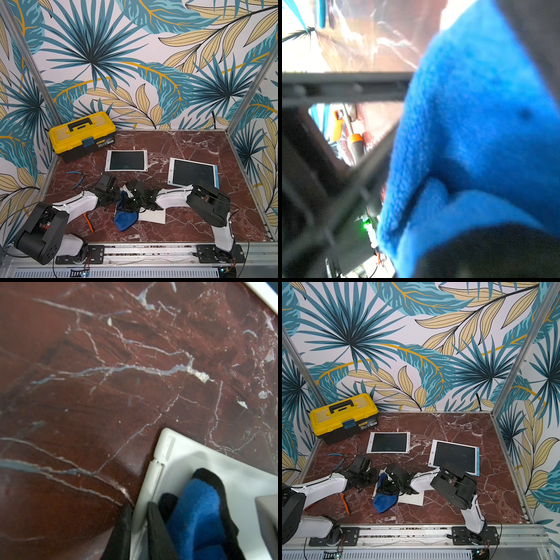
### I'd like the distance from the camera to the spot at pixel (454, 226). Measure in cm. Number only.
4.9

### camera distance: the spot at pixel (422, 21) less than the spot at pixel (348, 266)? True or false?
True

### Need depth of the spot at pixel (400, 28) from the camera. Measure in cm. Number only.
9.2

### Pick the nearer of the spot at pixel (356, 128) and the spot at pixel (309, 68).
spot at pixel (356, 128)

### Work out how far the spot at pixel (417, 35) is from the camera's viewpoint. Measure in cm. Number only.
8.1

